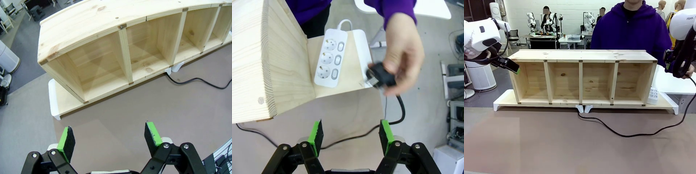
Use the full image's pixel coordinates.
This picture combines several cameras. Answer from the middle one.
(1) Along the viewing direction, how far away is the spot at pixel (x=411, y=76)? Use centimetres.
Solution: 20.8 cm
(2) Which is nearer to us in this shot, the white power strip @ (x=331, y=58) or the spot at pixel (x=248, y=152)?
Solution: The white power strip @ (x=331, y=58)
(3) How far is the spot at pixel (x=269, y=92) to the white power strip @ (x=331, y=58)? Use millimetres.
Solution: 264 mm
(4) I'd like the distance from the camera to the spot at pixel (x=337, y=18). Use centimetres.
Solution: 134.6 cm
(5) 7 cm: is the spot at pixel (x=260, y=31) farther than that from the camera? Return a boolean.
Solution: True
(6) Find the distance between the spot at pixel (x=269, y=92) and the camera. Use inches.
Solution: 5.0 in
